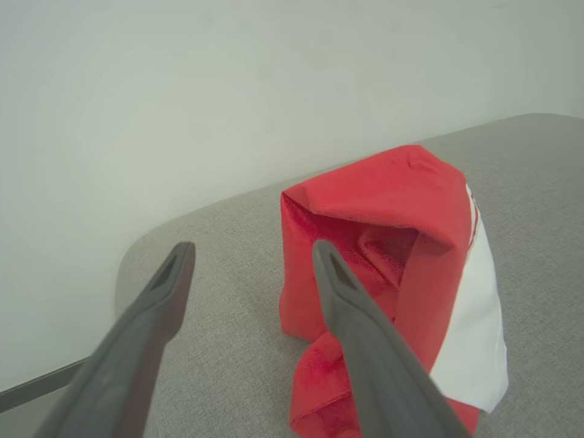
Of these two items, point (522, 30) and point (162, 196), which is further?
point (522, 30)

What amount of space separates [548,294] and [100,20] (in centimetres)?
51.7

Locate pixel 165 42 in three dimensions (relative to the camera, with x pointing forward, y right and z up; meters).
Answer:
(0.363, -0.154, 0.215)

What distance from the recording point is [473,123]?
71.5cm

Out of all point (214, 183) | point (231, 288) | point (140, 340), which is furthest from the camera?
point (214, 183)

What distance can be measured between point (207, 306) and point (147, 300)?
0.189 m

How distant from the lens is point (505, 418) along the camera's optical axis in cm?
17.6

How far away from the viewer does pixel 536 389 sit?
191mm

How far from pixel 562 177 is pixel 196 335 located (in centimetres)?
50.6

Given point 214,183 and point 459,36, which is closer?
point 214,183

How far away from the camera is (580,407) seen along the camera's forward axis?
18.2 centimetres

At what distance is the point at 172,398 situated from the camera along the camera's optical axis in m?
0.201

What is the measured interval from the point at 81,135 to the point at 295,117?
30.9 cm

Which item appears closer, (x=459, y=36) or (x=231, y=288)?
(x=231, y=288)

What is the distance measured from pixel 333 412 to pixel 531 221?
0.319 m

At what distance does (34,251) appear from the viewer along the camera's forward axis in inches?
15.69

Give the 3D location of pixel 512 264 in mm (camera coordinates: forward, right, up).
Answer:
(281, 200, -41)

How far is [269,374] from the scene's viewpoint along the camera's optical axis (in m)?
0.198

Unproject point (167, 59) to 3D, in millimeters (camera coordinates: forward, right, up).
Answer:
(373, -156, 199)

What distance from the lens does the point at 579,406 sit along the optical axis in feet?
0.598

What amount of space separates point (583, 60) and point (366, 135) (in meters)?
0.676

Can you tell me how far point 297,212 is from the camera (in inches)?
7.14

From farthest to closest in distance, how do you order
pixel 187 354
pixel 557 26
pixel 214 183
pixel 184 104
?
1. pixel 557 26
2. pixel 214 183
3. pixel 184 104
4. pixel 187 354
